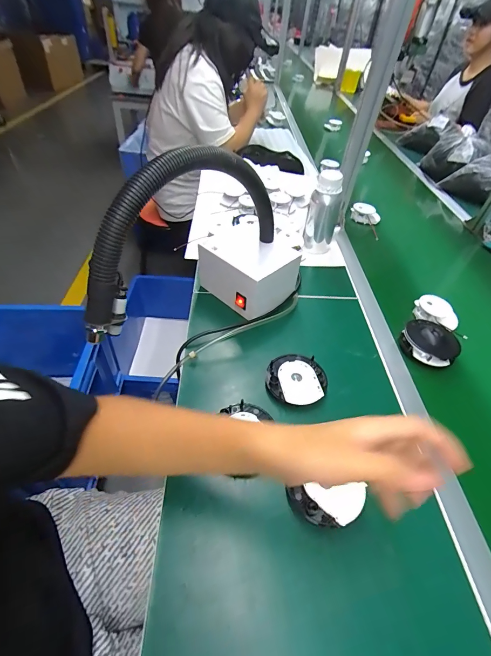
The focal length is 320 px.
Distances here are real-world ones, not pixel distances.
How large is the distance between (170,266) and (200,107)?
840mm

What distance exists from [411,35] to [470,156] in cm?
92.8

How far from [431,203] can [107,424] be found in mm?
1399

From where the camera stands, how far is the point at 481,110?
1638 millimetres

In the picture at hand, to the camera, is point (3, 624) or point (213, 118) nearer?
point (3, 624)

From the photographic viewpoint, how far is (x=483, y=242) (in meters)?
0.906

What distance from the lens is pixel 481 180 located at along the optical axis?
3.441ft

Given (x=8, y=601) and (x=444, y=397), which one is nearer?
(x=8, y=601)

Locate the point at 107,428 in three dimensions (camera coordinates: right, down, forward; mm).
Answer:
(-142, 103, 325)

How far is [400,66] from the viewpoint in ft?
5.309

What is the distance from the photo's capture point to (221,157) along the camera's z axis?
1.364 ft

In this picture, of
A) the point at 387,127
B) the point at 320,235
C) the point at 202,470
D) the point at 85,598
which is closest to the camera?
the point at 202,470

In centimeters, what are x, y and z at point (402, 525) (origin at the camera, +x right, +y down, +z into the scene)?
(20.1, 25.2, 40.6)

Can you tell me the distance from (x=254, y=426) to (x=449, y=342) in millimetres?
440

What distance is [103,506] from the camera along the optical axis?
0.524 m

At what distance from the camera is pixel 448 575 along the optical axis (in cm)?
36.6

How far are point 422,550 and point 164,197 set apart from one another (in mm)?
1273

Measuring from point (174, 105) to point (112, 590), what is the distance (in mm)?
1259

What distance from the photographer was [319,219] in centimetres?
73.1

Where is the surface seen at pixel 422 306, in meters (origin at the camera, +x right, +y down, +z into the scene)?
(0.358, -0.043, 0.642)

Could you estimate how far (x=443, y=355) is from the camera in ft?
1.806

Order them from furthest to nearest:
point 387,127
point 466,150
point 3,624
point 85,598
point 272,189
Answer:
point 387,127, point 466,150, point 272,189, point 85,598, point 3,624

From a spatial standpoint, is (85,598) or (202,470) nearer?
(202,470)
